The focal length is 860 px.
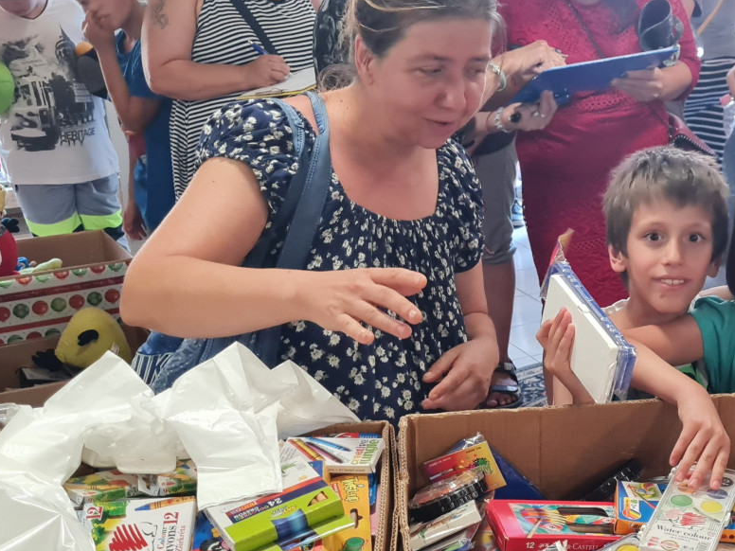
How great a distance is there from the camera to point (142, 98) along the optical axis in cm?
253

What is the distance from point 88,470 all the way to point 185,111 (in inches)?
59.3

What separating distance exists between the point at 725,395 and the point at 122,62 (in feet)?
7.10

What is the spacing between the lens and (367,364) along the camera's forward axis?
117 centimetres

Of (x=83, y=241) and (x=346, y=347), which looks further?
(x=83, y=241)

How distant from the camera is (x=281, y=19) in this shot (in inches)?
88.5

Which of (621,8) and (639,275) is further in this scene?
(621,8)

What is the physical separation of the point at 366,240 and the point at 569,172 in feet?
3.41

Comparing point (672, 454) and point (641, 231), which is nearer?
point (672, 454)

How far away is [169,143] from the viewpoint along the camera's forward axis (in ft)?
8.20

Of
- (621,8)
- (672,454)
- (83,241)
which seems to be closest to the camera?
(672,454)

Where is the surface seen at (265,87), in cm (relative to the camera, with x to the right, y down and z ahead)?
(-26, -49, 224)

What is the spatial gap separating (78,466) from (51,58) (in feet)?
7.15

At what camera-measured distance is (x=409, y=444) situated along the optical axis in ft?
3.28

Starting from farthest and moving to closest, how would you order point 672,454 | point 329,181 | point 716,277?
point 716,277
point 329,181
point 672,454

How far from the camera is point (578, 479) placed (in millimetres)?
1040

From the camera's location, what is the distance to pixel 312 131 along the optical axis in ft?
3.91

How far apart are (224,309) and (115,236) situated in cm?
223

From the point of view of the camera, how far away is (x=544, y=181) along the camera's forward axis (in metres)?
2.12

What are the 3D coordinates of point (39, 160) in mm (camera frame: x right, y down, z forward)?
(-1085, -383, 2916)

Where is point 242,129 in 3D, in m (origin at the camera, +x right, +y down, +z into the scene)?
(-0.16, -0.19, 1.13)

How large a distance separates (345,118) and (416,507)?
1.86 feet

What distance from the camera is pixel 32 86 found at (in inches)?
112
